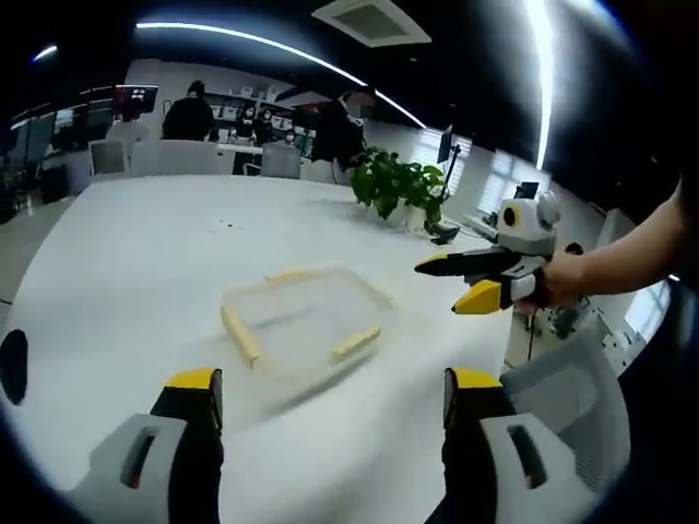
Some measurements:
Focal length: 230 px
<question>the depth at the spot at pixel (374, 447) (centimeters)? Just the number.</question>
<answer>16.6</answer>
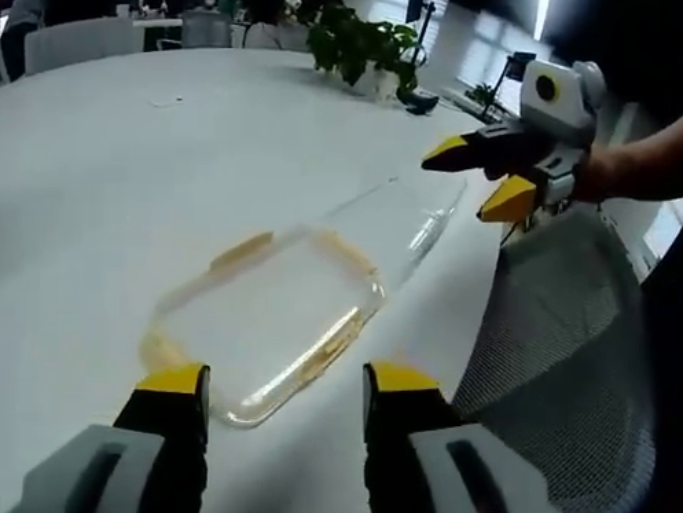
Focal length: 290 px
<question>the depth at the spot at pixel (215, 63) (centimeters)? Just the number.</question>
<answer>67.5</answer>
